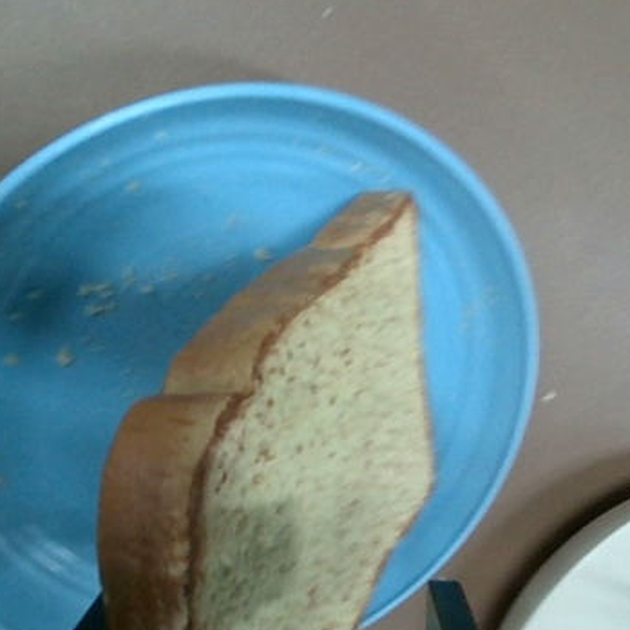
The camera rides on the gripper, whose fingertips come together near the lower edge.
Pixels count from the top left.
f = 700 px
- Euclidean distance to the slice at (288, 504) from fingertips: 2.8 centimeters
